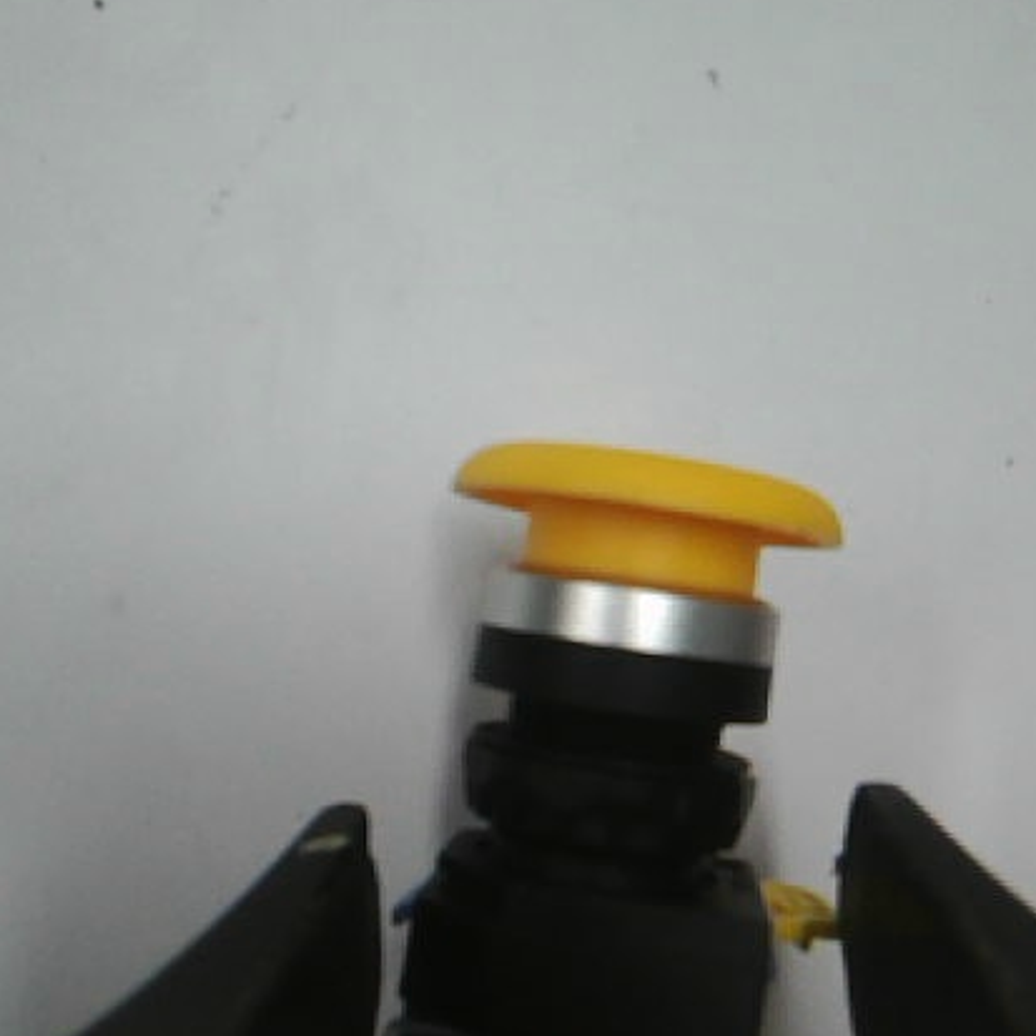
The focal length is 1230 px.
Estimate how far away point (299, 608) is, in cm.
13.9
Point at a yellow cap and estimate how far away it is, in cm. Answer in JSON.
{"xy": [643, 520], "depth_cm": 10.6}
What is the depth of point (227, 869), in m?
0.14
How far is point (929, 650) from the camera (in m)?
0.16
